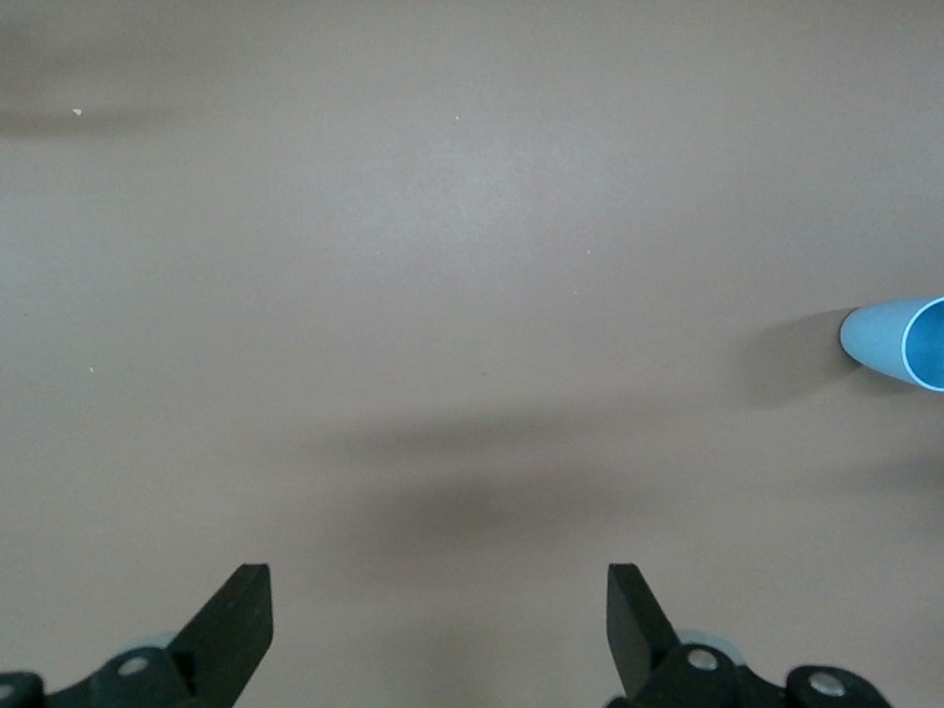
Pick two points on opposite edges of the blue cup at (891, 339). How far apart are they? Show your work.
Real size: about 6.7 cm
Opposite edges: (891, 301), (891, 376)
Apparent size = 376 - 301 = 75 px
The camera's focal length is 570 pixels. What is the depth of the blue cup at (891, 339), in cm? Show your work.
Depth = focal length * real size / apparent size = 570 * 6.7 / 75 = 50.9 cm
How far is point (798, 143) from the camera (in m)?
0.54
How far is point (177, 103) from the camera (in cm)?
54.0
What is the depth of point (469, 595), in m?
0.61
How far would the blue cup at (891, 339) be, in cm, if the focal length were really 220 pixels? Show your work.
Depth = focal length * real size / apparent size = 220 * 6.7 / 75 = 19.7 cm
